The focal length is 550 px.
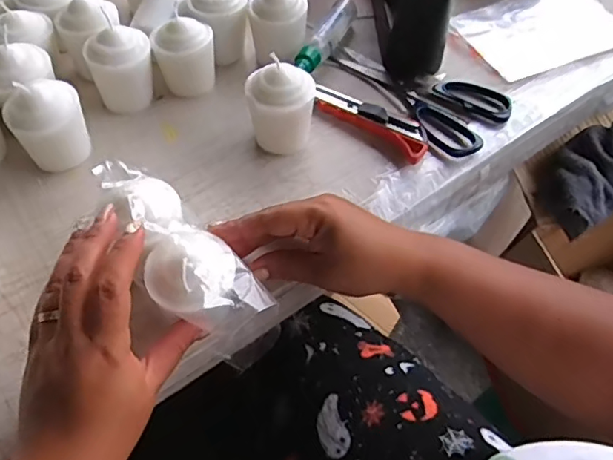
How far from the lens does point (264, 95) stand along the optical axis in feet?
1.435

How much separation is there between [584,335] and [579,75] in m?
0.319

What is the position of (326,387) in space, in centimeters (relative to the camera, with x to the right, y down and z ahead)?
(1.9, 14.7, 52.7)

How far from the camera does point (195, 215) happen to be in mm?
442

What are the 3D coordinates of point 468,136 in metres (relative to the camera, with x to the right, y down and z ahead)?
(0.147, -0.085, 0.494)

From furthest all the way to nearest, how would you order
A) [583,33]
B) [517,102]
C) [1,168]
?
[583,33] → [517,102] → [1,168]

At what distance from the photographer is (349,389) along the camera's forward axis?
515 mm

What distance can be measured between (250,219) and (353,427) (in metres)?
0.230

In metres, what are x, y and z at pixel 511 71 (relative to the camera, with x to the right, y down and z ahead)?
(0.265, -0.205, 0.693)

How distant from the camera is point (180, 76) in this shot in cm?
50.5

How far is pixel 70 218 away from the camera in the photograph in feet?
1.442

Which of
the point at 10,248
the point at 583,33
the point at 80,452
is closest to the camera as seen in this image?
the point at 80,452

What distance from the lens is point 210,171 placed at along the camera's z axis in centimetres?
47.0

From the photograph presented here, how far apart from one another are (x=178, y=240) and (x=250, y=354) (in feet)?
0.316

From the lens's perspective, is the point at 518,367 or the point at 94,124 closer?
the point at 518,367

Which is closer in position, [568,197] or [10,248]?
[10,248]

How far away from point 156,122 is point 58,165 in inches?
3.69

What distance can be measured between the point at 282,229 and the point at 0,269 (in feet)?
0.726

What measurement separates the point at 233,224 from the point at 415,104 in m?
0.245

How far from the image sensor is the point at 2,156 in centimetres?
46.5

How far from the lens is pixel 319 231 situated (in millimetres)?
363

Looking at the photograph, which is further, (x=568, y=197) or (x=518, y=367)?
(x=568, y=197)

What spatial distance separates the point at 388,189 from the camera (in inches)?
18.25
